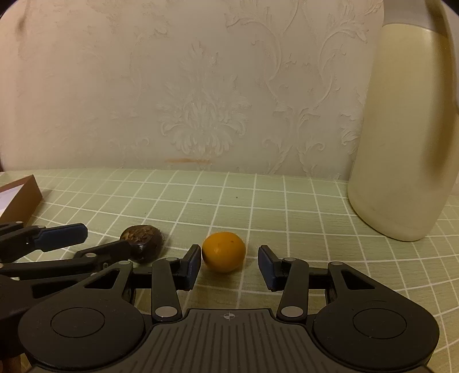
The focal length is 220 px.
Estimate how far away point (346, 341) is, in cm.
4.1
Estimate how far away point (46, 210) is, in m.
0.241
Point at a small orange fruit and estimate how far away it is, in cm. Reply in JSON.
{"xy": [224, 256], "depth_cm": 15.2}
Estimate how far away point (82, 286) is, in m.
0.061
